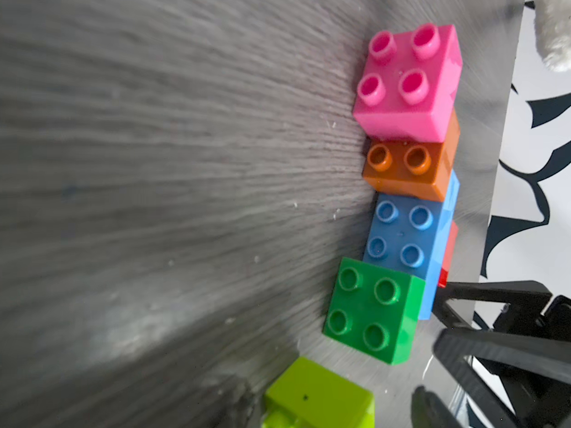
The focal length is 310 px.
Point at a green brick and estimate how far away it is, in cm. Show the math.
Position in the image: (369, 312)
Edges: (330, 301), (416, 323)
Size in the image = √((416 − 330)² + (323 − 301)²) = 89 px
Actual size ≈ 3.3 cm
Depth = focal length × actual size ÷ size in the image = 310 × 3.3 ÷ 89 = 11.5 cm
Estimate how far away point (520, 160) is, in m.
0.529
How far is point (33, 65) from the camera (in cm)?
4.3
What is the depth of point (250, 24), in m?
0.071
